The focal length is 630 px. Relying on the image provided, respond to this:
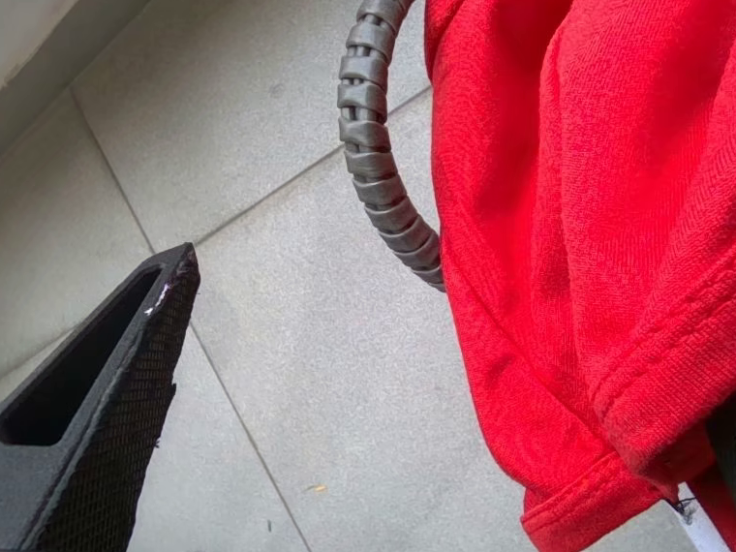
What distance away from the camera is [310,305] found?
2.270 ft

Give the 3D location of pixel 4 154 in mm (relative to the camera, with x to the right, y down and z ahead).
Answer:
(-493, -164, 859)

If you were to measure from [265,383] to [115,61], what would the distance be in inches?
16.16

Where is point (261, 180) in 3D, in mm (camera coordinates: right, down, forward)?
(-114, -102, 680)

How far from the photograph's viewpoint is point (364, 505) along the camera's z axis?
2.407ft

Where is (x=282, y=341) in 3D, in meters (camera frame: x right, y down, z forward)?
(-0.099, 0.076, 0.723)

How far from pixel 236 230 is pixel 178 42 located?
21.0 cm

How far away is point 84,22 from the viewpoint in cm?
67.5

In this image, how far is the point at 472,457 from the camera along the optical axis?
0.65 metres

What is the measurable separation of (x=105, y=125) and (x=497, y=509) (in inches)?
24.94

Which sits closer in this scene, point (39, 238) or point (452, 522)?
point (452, 522)

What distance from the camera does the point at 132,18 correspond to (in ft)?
2.32

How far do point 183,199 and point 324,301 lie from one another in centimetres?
21.1

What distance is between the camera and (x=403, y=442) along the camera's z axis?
686mm

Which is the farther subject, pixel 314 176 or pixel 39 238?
pixel 39 238

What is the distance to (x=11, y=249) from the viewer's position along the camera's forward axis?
0.91 metres

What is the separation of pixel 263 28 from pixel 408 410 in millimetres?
419

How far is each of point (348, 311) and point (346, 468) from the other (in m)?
0.20

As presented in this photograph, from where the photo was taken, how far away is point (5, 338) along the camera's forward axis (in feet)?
3.18

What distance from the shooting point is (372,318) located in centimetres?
66.1
